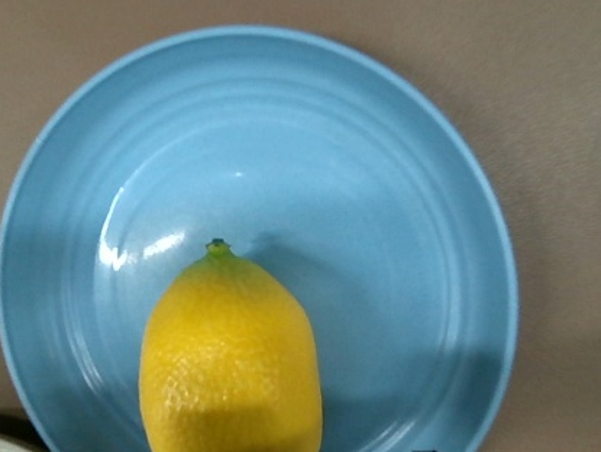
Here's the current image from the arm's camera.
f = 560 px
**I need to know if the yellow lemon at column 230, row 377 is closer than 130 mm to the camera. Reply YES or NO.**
NO

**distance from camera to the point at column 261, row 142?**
217 mm

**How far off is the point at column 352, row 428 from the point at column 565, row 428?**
80 mm

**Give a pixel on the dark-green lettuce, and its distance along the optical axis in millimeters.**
no dark-green lettuce visible

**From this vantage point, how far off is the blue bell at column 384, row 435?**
no blue bell in view

